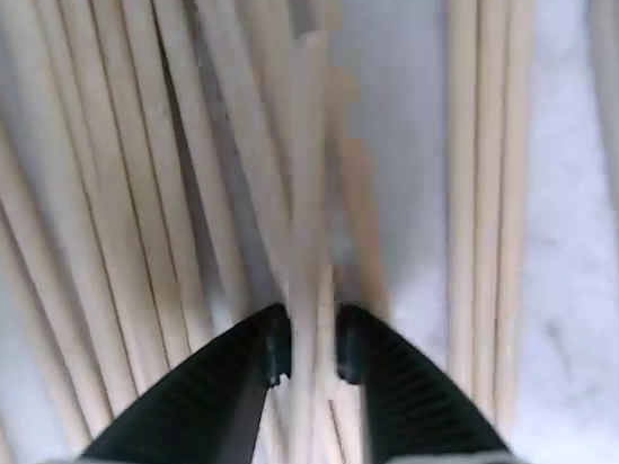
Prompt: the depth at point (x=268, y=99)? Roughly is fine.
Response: ~12 centimetres

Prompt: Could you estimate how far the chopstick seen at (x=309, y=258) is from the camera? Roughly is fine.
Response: ~13 centimetres

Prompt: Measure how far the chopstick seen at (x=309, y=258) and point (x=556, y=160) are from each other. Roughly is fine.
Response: ~7 centimetres

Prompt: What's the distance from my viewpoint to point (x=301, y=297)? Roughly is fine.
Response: ~13 centimetres

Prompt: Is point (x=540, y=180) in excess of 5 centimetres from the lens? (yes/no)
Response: Yes

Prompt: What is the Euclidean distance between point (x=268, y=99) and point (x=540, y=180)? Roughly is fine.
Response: ~7 centimetres

